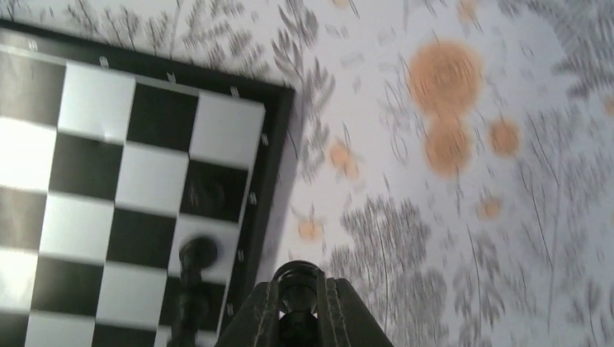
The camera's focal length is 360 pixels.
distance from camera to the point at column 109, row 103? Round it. 0.17 metres
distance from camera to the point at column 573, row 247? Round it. 0.24 metres
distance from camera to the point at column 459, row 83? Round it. 0.21 metres
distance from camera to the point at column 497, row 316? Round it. 0.24 metres
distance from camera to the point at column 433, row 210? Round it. 0.22 metres
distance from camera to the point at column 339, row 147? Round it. 0.21 metres
